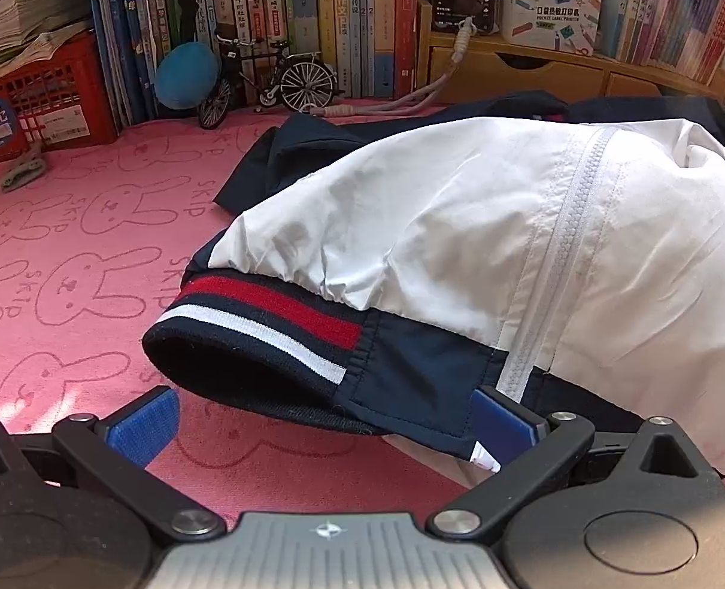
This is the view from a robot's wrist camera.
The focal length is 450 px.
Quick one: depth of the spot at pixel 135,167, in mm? 406
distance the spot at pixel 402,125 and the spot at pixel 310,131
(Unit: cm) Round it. 11
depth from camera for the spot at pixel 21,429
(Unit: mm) 223
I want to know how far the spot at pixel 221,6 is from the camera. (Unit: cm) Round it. 40
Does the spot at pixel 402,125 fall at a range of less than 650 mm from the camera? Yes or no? yes
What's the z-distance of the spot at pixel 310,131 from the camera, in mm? 359
